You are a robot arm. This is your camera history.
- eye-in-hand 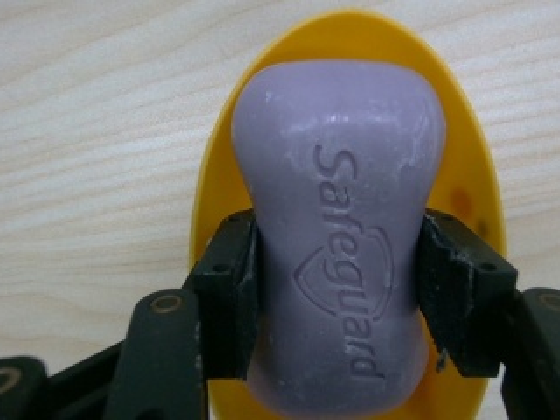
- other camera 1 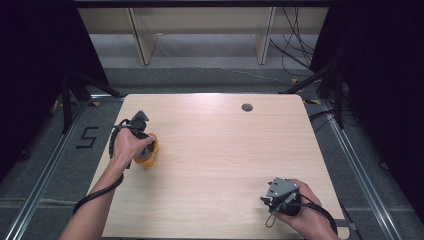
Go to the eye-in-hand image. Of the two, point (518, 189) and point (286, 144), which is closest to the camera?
point (286, 144)
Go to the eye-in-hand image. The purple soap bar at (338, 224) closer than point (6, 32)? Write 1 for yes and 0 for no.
1
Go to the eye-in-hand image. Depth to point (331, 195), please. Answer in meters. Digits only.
0.072
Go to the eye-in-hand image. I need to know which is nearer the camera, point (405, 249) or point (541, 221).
point (405, 249)
